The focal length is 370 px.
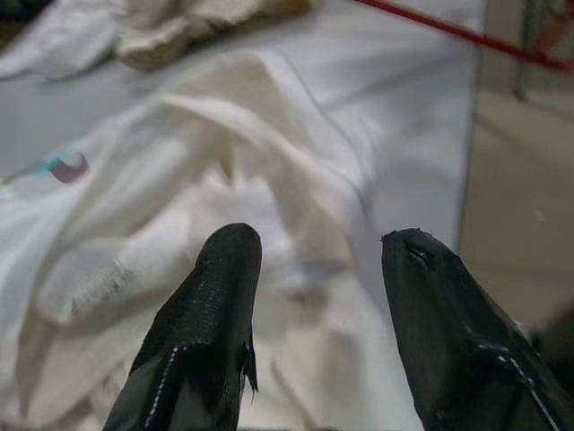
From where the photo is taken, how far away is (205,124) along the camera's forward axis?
0.161 metres

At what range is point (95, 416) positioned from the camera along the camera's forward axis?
0.160 metres

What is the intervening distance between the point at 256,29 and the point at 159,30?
9.8 cm

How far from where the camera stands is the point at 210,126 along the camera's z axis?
6.29 inches

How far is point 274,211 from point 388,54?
0.590ft

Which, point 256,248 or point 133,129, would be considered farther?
point 133,129

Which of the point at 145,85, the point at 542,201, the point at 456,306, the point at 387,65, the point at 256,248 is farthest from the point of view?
the point at 542,201

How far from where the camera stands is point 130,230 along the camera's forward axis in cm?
16.8

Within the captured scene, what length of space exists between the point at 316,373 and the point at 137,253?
0.293 ft

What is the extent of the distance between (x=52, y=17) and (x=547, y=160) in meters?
1.048

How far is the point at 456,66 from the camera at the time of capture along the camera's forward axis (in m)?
0.239

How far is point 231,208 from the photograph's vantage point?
0.152 m

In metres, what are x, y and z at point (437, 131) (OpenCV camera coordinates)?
(0.088, -0.053, 0.217)

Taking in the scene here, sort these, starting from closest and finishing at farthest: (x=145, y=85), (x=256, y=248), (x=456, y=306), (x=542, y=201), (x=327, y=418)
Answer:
1. (x=456, y=306)
2. (x=256, y=248)
3. (x=327, y=418)
4. (x=145, y=85)
5. (x=542, y=201)

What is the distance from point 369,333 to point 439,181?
0.097 metres

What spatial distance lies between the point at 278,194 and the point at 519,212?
929 mm

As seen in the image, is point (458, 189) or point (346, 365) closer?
point (346, 365)

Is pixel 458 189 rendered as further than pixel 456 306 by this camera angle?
Yes

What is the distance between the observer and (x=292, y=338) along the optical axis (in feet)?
0.505

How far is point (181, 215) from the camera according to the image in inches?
6.29

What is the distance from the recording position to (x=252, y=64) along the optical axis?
0.524ft

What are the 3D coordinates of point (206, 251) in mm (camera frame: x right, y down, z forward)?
(-19, 7, 84)

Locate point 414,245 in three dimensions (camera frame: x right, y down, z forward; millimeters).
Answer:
(29, 6, 85)
